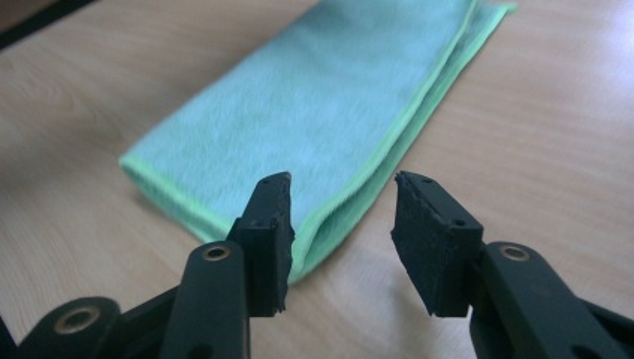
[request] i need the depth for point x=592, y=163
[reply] About 5.4in.
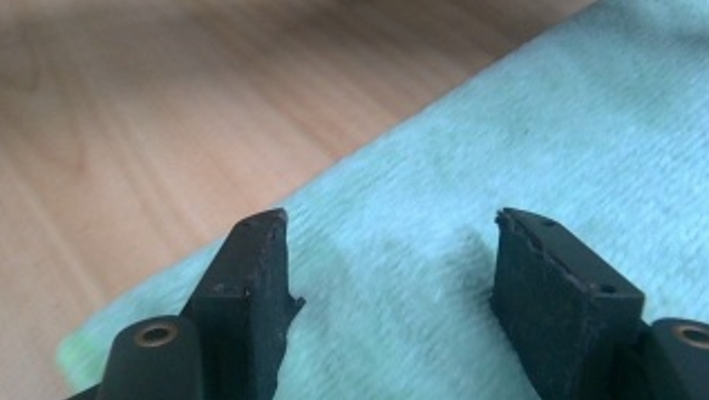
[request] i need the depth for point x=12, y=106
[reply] About 5.8in.
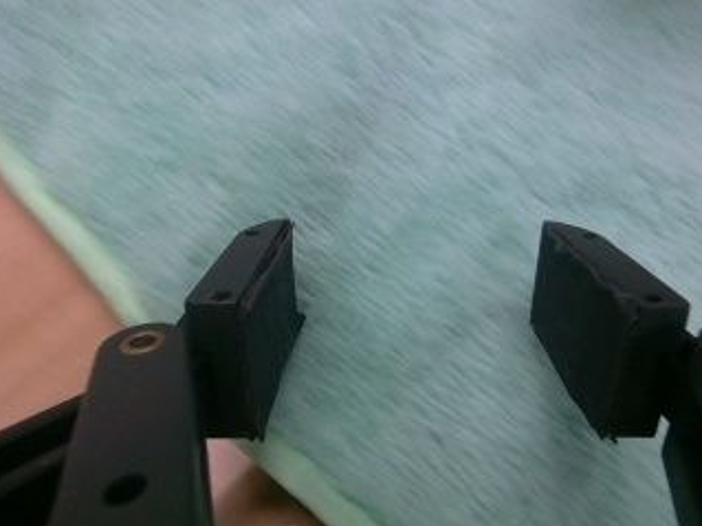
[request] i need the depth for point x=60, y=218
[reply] About 4.8in.
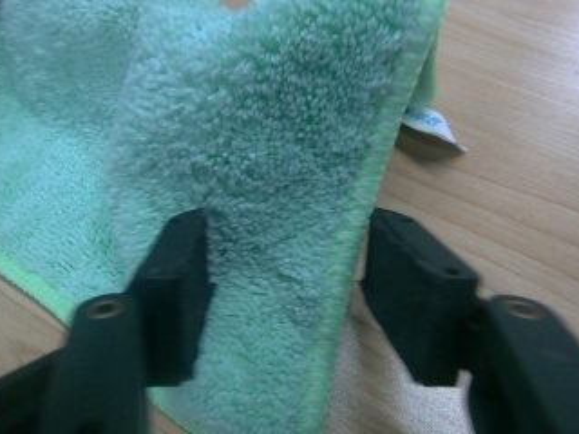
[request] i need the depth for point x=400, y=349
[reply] About 3.3in.
